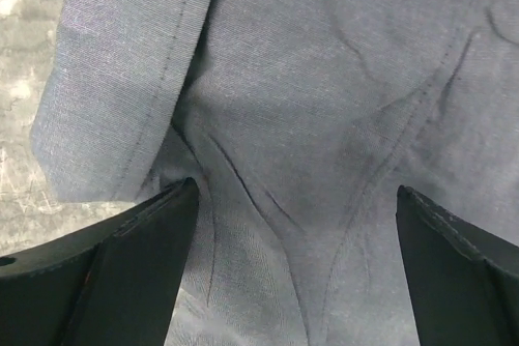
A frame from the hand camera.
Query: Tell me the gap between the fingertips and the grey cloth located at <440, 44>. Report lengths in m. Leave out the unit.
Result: 0.076
